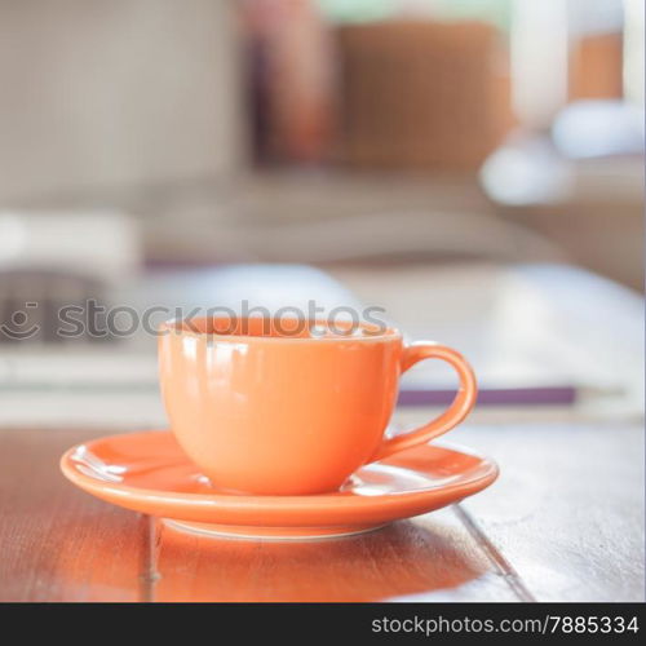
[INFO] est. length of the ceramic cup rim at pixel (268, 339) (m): 0.083
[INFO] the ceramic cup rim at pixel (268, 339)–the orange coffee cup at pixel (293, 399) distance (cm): 2.2
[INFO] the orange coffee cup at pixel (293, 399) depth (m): 0.553
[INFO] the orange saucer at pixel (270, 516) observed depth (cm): 53.6
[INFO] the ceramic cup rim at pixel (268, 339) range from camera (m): 0.553
